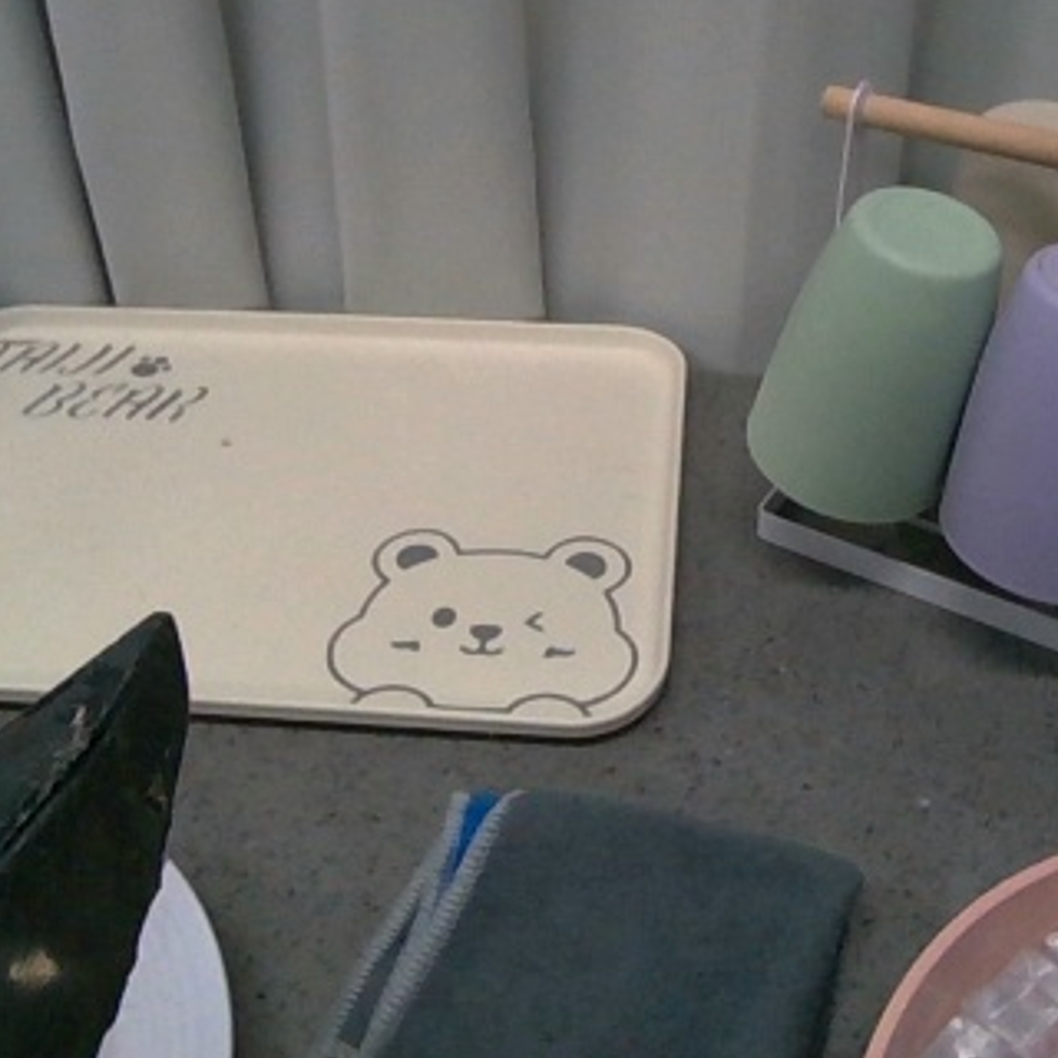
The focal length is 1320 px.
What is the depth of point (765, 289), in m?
0.650
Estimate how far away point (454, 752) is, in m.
0.459
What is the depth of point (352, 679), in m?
0.487
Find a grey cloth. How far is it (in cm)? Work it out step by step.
Position in the image: (596, 963)
Edge pixels: (362, 960), (838, 960)
Apparent size = 838 - 362 = 476 px
Actual size: about 13.7 cm
Distance from the camera = focal length * actual size / apparent size = 1320 * 13.7 / 476 = 38.0 cm
